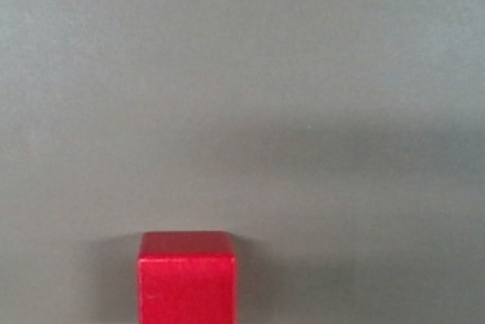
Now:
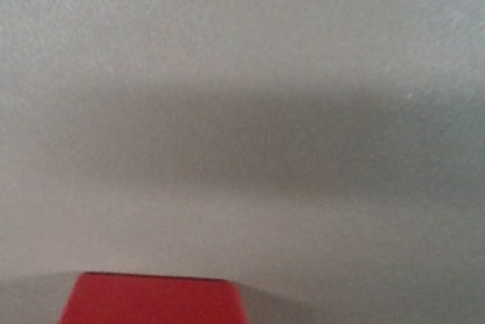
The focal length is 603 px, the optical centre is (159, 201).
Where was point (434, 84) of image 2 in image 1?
[322, 121]
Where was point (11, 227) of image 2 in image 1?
[106, 209]
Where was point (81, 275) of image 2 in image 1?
[144, 233]
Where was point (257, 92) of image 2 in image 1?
[232, 130]
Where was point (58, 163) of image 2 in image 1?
[129, 174]
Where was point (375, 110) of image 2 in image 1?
[293, 136]
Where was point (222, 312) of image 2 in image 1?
[220, 243]
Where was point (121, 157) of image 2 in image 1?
[163, 169]
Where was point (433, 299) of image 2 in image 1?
[335, 235]
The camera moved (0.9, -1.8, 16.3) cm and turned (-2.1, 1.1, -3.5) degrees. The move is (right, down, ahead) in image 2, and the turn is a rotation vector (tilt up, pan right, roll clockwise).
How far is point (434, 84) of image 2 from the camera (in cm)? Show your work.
Same point in image 1: (322, 121)
Lens distortion: small
Without the rotation = (322, 121) rotated by (2.1, -1.1, 3.5) degrees = (316, 109)
Disparity in x = 316 - 434 = -118 px
Pixels from centre = 316 - 159 = 157 px
Depth = (focal length * move right - pixels from centre * move ahead) / disparity = (603 * 0.9 - 157 * 16.3) / (-118) = (542.7 - 2559.1) / (-118) = -2016.4 / (-118) = 17.1 cm
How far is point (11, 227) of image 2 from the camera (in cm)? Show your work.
Same point in image 1: (106, 209)
Lens distortion: small
Without the rotation = (106, 209) rotated by (2.1, -1.1, 3.5) degrees = (95, 183)
Disparity in x = 95 - 11 = 84 px
Pixels from centre = 95 - 159 = -64 px
Depth = (focal length * move right - pixels from centre * move ahead) / disparity = (603 * 0.9 - (-64) * 16.3) / 84 = (542.7 - (-1043.2)) / 84 = 1585.9 / 84 = 18.9 cm
